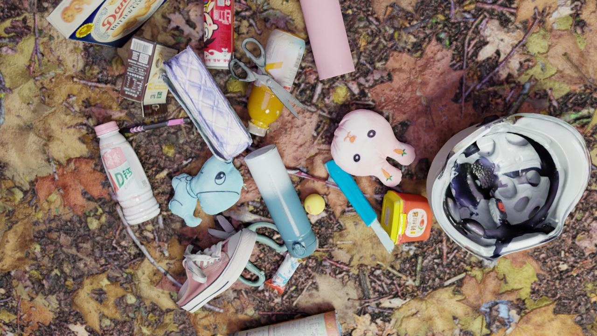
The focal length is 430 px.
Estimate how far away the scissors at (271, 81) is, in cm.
72.4
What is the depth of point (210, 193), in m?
0.803
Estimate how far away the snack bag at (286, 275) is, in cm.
86.4
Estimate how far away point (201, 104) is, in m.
0.707
